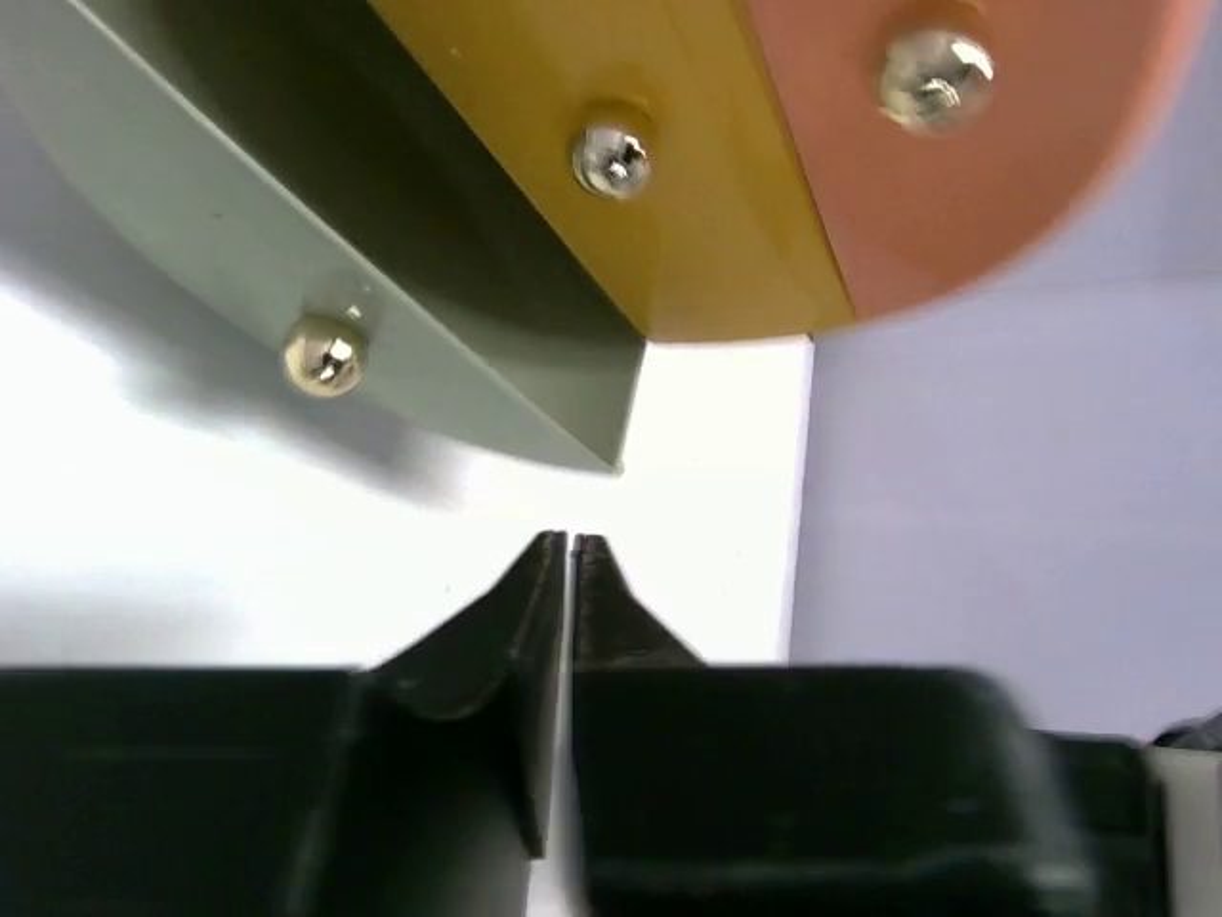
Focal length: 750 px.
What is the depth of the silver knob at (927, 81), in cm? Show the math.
Physical size ≈ 2.1 cm
Edges: (881, 81), (993, 81)
Size in pixels = 993 - 881 = 112 px
Distance = focal length × physical size / size in pixels = 750 × 2.1 / 112 = 14.1 cm
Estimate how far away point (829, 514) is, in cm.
82.4
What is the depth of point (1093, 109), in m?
0.16
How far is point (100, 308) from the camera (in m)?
0.21
